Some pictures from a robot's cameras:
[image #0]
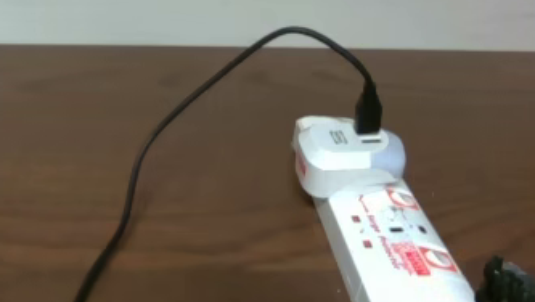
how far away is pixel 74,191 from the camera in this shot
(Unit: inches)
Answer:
14.5 inches.
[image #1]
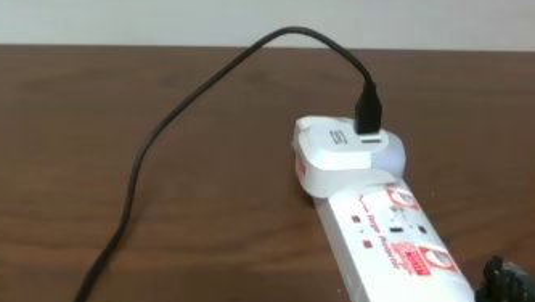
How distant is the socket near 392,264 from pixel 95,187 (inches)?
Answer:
8.3 inches.
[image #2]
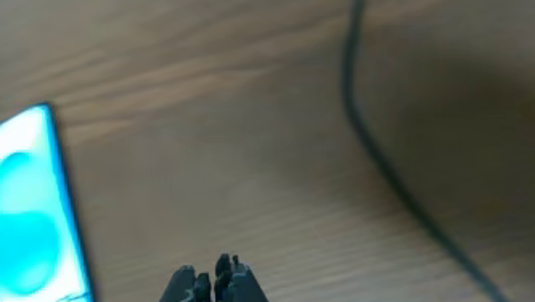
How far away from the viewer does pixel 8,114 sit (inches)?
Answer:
15.0 inches.
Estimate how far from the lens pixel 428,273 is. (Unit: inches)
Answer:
11.0 inches.
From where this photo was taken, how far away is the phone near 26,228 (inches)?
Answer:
13.1 inches.
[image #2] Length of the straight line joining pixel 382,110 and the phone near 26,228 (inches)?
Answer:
9.5 inches.
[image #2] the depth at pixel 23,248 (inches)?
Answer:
13.0 inches.
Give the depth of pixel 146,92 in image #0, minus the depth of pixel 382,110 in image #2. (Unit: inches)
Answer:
7.6 inches.
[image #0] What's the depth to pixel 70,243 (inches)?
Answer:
12.9 inches.
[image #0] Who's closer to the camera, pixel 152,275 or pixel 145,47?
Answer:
Pixel 152,275.
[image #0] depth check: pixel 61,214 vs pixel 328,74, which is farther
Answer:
Pixel 328,74.
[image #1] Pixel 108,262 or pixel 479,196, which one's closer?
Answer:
Pixel 108,262.
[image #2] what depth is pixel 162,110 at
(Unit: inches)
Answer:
13.7 inches.
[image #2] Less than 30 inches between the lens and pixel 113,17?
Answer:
Yes.
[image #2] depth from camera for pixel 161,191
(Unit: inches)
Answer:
13.0 inches.
